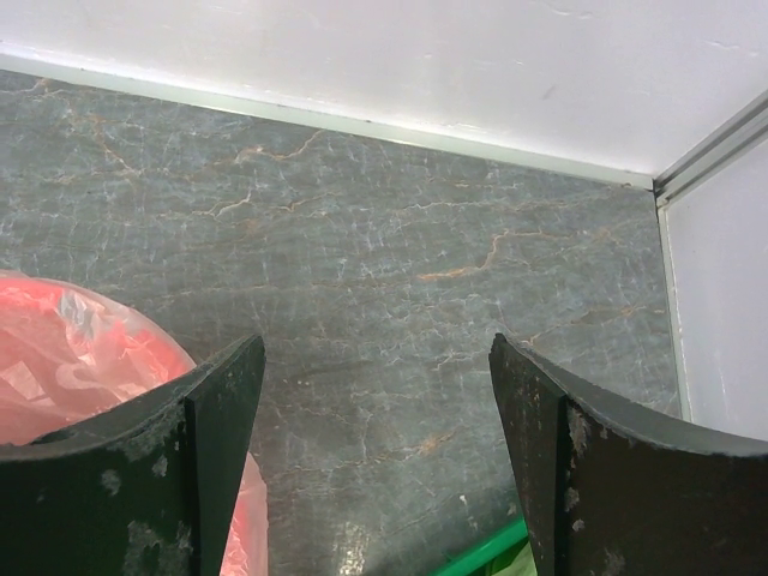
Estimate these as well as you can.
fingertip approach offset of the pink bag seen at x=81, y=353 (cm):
4.3
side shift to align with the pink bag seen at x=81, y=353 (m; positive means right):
-0.146
